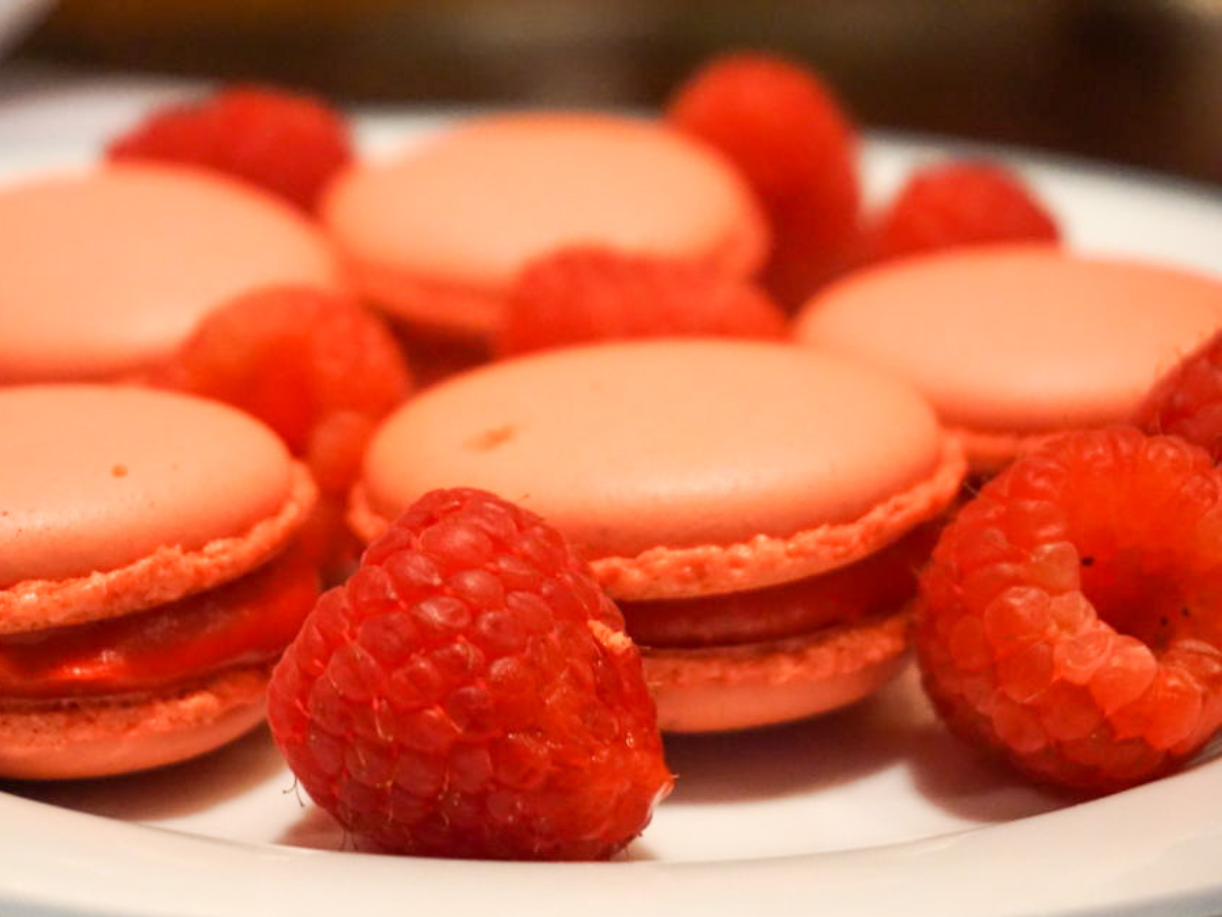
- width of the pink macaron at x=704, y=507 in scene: 4cm
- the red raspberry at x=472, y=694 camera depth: 17cm
